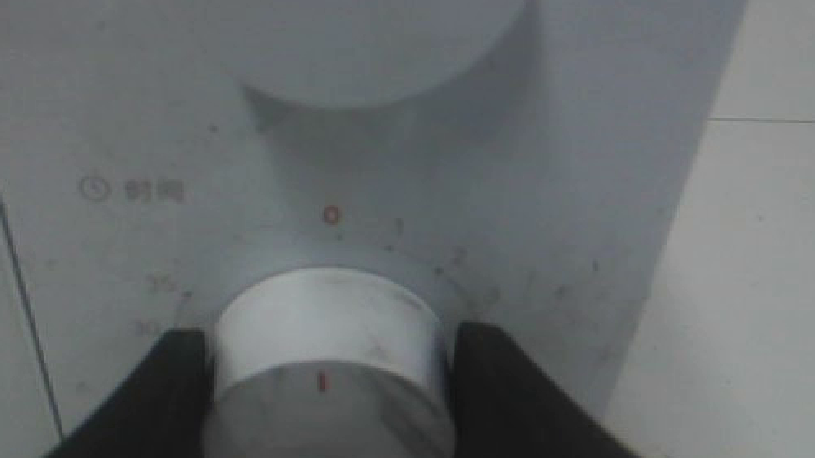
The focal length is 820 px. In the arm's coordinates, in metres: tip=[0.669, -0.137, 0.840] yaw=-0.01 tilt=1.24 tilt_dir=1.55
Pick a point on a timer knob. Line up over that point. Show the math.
Timer knob: pixel (326, 394)
Going straight down, the gripper lands at: (326, 386)
Error right in the image ≈ -0.001 m
Error up in the image ≈ -0.008 m
Image right, in the arm's axes = (cos(yaw), sin(yaw)) = (cos(-0.01), sin(-0.01)) = (1.000, -0.010)
Image up, in the arm's axes = (-sin(yaw), cos(yaw)) = (0.010, 1.000)
Move = error right · image right + error up · image up = -0.001 · (1.000, -0.010) + (-0.008) · (0.010, 1.000) = (-0.001, -0.008) m
Target = tip + move = (0.669, -0.137) + (-0.001, -0.008) = (0.668, -0.145) m
Length of the move = √((-0.001)² + (-0.008)²) = 0.008 m
Lined up already (within 0.02 m)? 0.008 < 0.02, so yes
